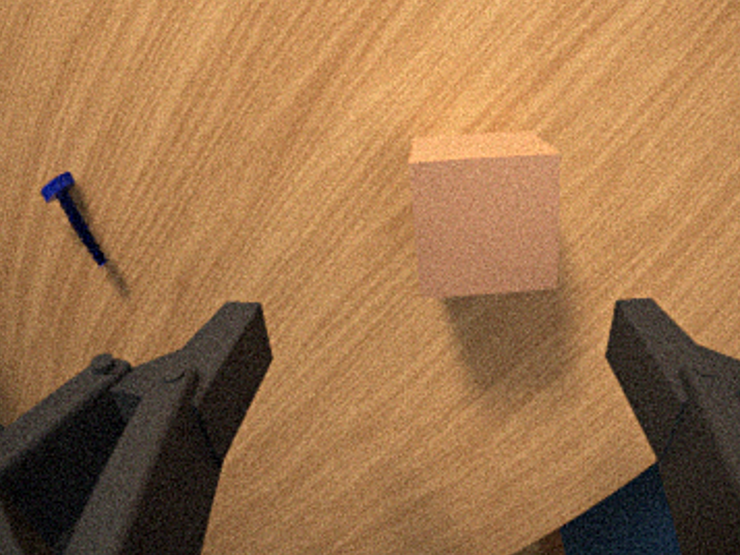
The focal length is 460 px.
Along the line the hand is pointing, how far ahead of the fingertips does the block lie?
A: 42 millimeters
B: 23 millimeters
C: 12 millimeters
B
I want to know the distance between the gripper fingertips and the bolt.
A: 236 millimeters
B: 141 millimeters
B
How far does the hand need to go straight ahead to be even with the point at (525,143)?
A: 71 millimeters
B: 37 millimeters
B
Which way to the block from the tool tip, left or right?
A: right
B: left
A
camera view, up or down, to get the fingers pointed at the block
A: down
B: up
B
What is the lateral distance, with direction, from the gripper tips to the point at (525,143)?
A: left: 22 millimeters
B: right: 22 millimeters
B
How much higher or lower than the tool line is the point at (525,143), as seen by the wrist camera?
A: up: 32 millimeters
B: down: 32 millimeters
A
